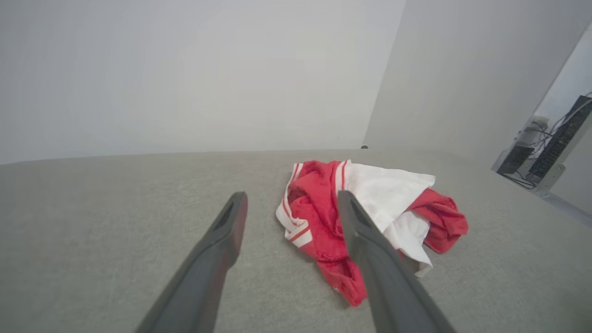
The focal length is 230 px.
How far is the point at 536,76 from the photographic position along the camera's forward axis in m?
0.903

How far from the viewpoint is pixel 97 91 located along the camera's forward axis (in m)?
0.478

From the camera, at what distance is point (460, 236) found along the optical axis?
0.851 ft

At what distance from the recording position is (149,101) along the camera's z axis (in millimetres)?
522

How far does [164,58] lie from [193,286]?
0.554 meters

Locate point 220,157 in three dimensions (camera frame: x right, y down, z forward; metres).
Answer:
(-0.124, -0.004, 0.388)

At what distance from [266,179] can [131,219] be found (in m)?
0.169

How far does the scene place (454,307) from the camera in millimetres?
206

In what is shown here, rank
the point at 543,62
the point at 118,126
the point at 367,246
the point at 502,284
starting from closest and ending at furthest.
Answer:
the point at 367,246, the point at 502,284, the point at 118,126, the point at 543,62

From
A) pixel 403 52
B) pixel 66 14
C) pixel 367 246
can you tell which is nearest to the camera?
pixel 367 246

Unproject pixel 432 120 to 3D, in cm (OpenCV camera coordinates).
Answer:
(52.5, -14.7, 85.8)

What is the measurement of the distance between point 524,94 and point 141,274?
1406 mm

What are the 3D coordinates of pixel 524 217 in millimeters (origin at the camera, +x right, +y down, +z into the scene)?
(339, 85, 319)

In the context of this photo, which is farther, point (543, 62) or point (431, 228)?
point (543, 62)

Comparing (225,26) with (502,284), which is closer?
(502,284)

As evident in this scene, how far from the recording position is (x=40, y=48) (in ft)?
1.328

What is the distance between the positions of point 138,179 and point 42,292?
164mm

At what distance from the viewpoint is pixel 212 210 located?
275 millimetres

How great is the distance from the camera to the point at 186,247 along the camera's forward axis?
231mm

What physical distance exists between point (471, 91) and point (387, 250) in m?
1.045

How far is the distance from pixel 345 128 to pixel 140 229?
61.4cm

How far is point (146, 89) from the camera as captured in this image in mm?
506
